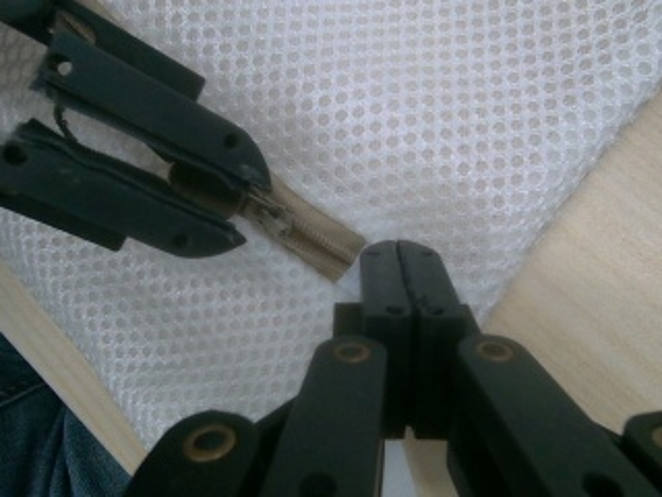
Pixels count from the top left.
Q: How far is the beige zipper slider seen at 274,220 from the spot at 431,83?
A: 5.0 cm.
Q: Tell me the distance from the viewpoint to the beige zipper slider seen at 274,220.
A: 10.9 cm.
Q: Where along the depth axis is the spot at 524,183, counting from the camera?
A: 10.0 cm.
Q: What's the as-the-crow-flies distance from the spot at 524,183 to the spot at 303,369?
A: 6.6 cm.
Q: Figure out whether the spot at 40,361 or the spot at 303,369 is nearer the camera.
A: The spot at 303,369.
